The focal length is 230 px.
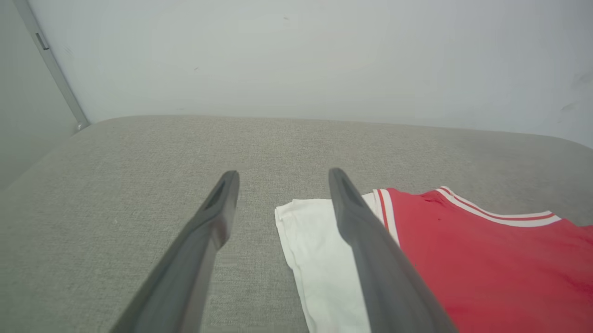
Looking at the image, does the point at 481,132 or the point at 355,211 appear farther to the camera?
the point at 481,132

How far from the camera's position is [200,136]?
0.38m

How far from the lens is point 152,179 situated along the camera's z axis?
0.932 feet

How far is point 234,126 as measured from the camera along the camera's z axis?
41.7cm

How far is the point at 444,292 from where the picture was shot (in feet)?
0.63

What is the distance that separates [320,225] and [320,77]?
1.396ft

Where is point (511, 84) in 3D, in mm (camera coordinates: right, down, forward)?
(579, -203, 579)

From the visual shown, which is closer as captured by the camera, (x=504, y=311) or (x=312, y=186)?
(x=504, y=311)

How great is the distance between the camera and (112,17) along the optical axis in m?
0.47

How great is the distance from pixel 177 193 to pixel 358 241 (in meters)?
0.25

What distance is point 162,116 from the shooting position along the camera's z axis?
448mm

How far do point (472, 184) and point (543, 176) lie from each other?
152 millimetres

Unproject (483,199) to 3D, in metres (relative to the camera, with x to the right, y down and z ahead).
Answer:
(0.247, 0.051, 0.289)

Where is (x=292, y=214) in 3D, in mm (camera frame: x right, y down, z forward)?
(-3, 59, 243)

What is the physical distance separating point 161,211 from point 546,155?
2.097 ft

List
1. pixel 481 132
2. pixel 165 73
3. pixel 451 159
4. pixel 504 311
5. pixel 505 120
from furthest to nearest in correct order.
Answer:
pixel 505 120, pixel 165 73, pixel 481 132, pixel 451 159, pixel 504 311

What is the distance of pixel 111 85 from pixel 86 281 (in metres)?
0.56

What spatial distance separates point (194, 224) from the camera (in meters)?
0.07

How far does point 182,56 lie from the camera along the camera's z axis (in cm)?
52.5

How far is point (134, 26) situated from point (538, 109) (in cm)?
108.6

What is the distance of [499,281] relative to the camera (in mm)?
201

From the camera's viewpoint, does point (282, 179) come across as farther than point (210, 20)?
No

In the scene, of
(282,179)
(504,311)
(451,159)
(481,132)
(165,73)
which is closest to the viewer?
(504,311)
